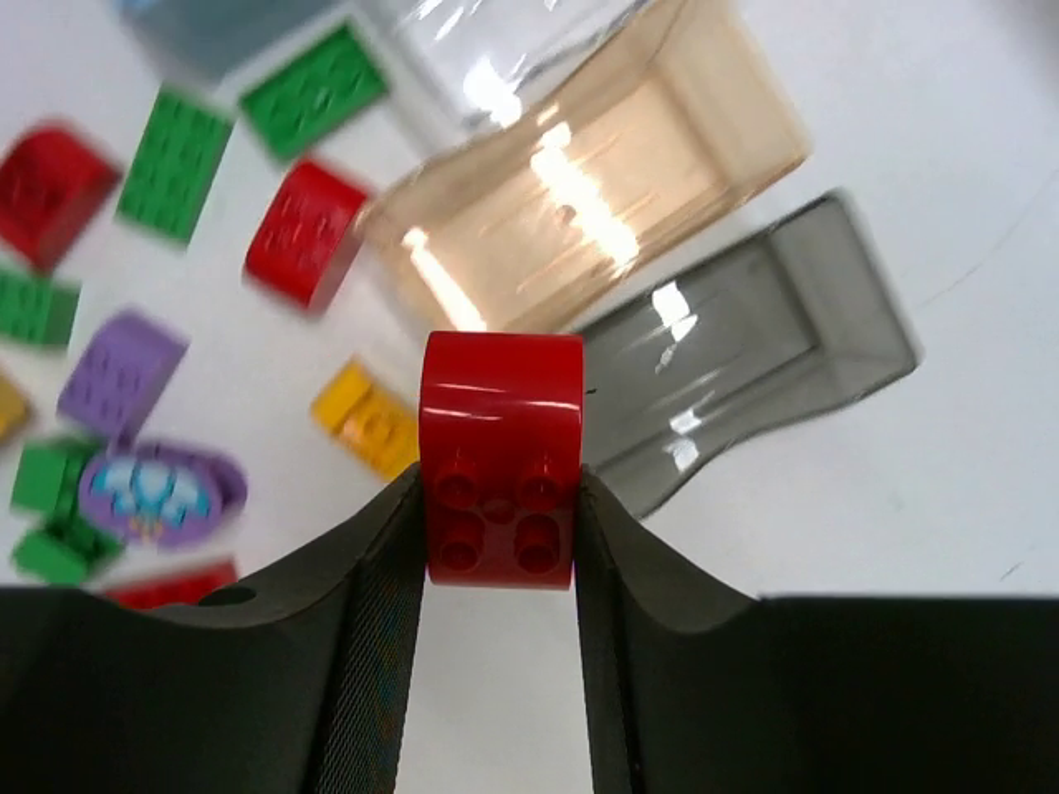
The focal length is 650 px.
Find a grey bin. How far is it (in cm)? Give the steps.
Pixel: (781, 330)
Edges: (683, 273), (768, 429)
Span in the image = sqrt((768 - 683)**2 + (429 - 273)**2) = 178 px
Physical span ~ 8.7 cm
Depth = focal length * physical span / span in the image = 650 * 8.7 / 178 = 31.8 cm
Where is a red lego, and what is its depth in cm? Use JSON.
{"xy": [502, 396], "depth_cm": 12.3}
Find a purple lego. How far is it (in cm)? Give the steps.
Pixel: (129, 359)
Edges: (89, 428), (152, 321)
Span in the image = sqrt((152 - 89)**2 + (428 - 321)**2) = 124 px
Physical span ~ 5.7 cm
Depth = focal length * physical span / span in the image = 650 * 5.7 / 124 = 29.9 cm
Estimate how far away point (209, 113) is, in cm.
28.9
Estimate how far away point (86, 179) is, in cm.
28.0
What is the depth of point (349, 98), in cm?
29.0
